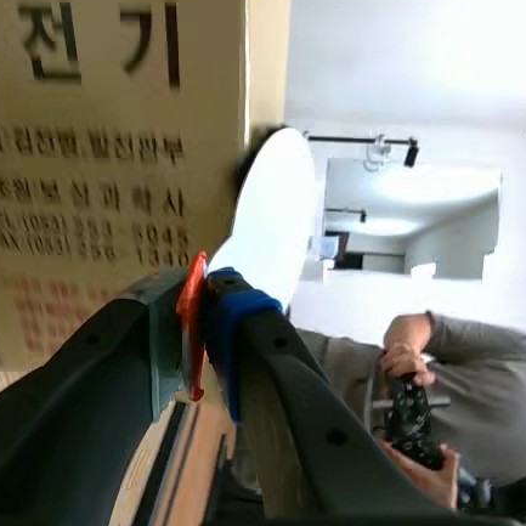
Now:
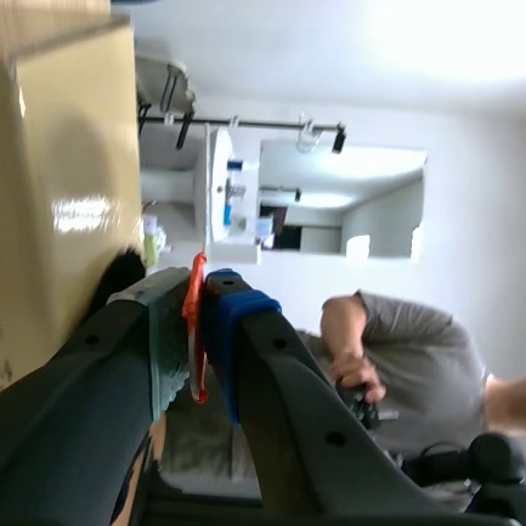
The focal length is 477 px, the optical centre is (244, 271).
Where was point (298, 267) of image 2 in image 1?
[362, 285]
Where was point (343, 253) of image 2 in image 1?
[407, 274]
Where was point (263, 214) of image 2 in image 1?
[328, 234]
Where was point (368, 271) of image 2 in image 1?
[435, 291]
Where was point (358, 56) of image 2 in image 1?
[431, 71]
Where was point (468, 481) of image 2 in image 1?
out of view
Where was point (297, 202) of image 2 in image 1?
[361, 225]
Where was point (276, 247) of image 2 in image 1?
[338, 268]
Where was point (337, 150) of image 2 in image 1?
[408, 164]
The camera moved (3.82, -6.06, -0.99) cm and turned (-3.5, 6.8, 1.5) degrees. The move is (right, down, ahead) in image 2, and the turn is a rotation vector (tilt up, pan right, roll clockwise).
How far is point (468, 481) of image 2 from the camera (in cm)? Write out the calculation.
In image 1: out of view, so can't triangulate
Depth ~ 89.6 cm
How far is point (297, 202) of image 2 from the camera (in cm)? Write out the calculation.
In image 1: (361, 225)
Lens distortion: small
Corrected for the turn = (361, 225) rotated by (3.5, -6.8, -1.5) degrees = (301, 194)
Shift in y = 194 - 202 = -8 px, too small to triangulate
Depth ~ 265.4 cm
